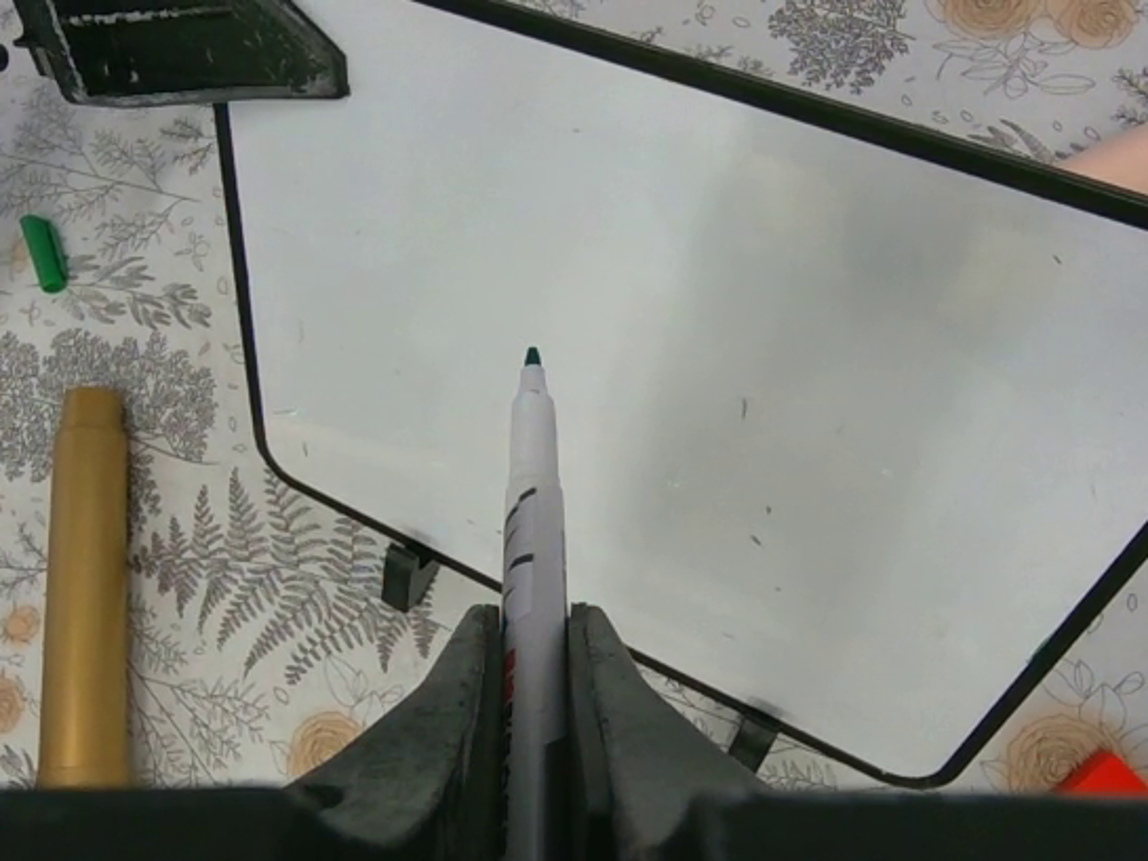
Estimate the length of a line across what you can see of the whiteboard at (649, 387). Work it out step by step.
True size ≈ 30.0 cm
Endpoints: (247, 274), (1143, 527)
Size in the image = sqrt((1143 - 247)^2 + (527 - 274)^2) = 931 px
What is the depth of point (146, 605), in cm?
42.5
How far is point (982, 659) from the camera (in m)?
0.302
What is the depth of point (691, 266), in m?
0.248
